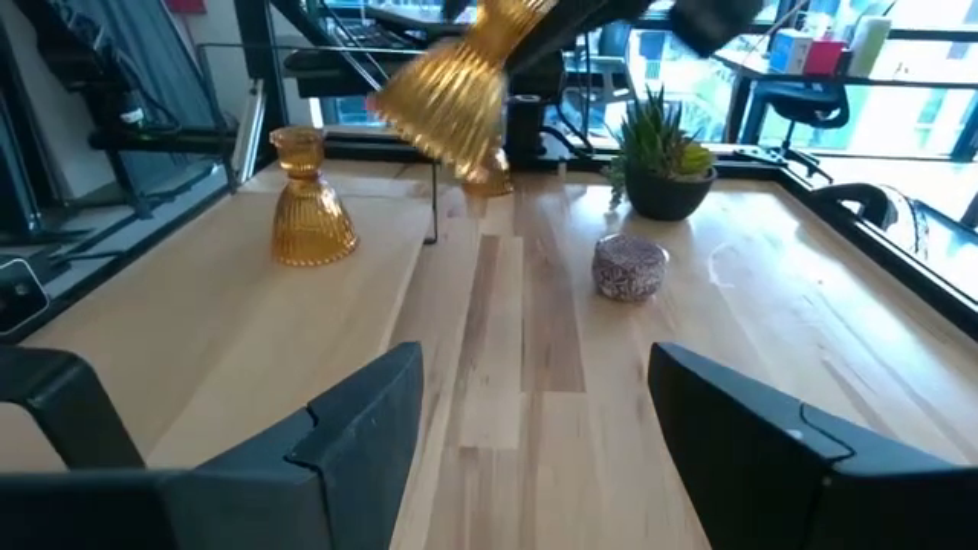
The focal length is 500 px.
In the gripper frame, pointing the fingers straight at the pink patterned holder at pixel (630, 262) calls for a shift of 10 centimetres to the right and 8 centimetres down.
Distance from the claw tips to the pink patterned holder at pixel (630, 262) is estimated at 32 centimetres.
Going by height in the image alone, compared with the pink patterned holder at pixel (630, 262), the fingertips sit lower.
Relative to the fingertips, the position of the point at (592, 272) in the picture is higher.
